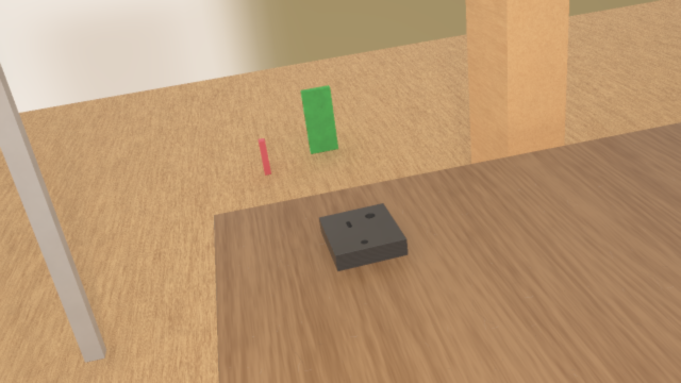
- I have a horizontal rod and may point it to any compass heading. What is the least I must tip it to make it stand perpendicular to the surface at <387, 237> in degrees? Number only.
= 88
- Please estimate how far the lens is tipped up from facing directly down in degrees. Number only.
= 63
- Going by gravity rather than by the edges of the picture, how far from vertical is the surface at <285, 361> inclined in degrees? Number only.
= 90
